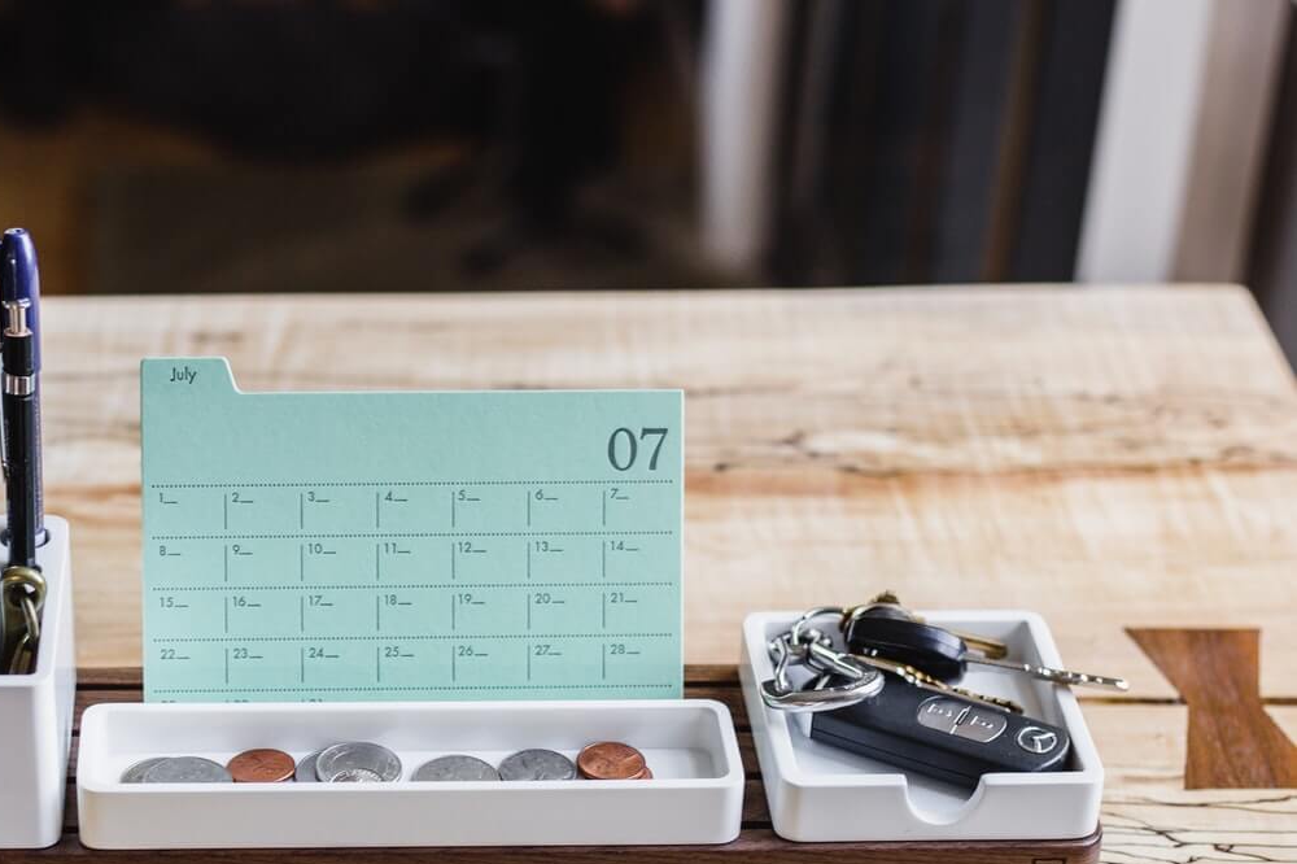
1. depth from camera for the white tray at [405, 803]
Tell me briefly.
0.867 m from the camera.
2. If you measured straight from the mint green calendar card at [409, 541] to the blue pen at [17, 367] with a ruler, what would you get? Tell me briefly.
Around 0.130 m, point to point.
3. Quick one: depth of the mint green calendar card at [409, 541]? Answer in a sentence.
It's about 0.904 m away.
4. Estimate the depth separation of pixel [1295, 545] relative to the blue pen at [17, 367]. Tell me briefly.
0.221 m behind.
5. How far does the camera sit from pixel [301, 738]? Answer in a sentence.
It's roughly 0.907 m from the lens.
6. Along the viewing direction, how far away is pixel [531, 605]? Tell me briefly.
Estimated at 0.908 m.
7. Could you work out the distance between pixel [1202, 662] and the white tray at [405, 803]? Tell me briefly.
approx 0.306 m
